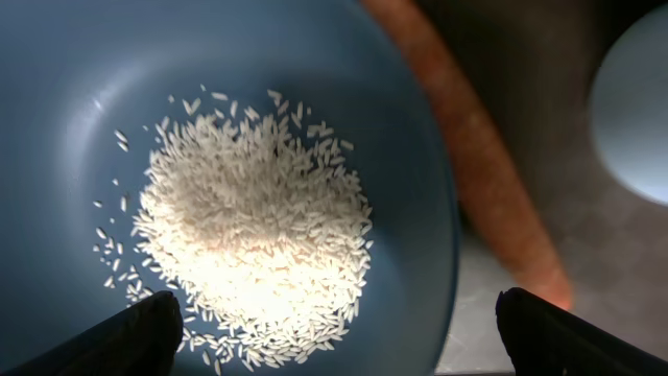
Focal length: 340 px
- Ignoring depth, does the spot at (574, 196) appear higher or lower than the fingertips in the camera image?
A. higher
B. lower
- A
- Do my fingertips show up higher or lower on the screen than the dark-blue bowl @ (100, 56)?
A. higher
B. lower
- B
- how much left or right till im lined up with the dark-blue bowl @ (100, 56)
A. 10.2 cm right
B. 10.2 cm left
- B
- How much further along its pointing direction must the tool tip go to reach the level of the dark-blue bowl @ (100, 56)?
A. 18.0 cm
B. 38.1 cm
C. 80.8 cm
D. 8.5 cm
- D
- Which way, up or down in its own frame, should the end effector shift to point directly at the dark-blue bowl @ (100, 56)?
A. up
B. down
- A
